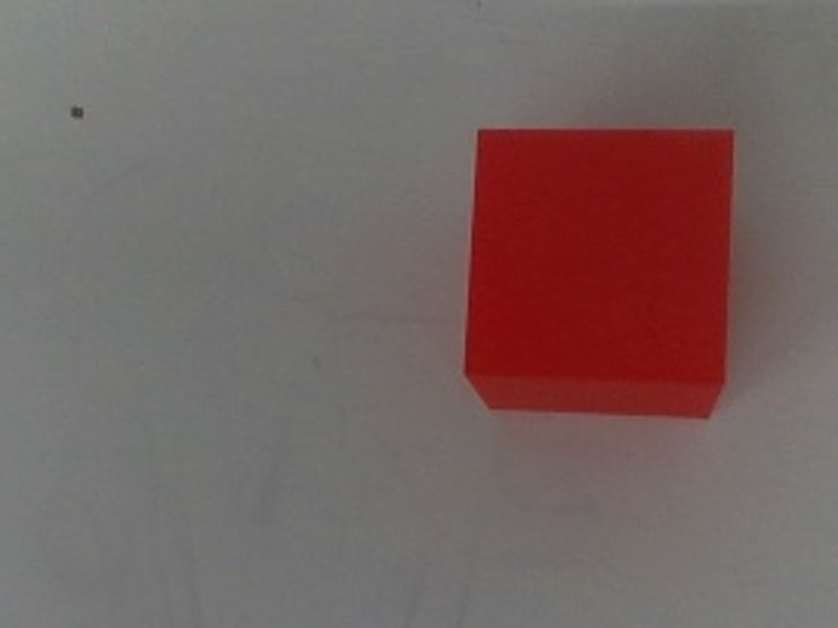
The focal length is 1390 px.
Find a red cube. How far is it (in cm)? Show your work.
Location: (599, 201)
Edge pixels: (472, 265), (724, 274)
Apparent size = √((724 - 472)² + (274 - 265)²) = 252 px
Real size ≈ 4.7 cm
Distance = focal length · real size / apparent size = 1390 · 4.7 / 252 = 25.9 cm
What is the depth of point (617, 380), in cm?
25.6
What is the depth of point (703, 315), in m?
0.255
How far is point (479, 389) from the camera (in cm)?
28.2
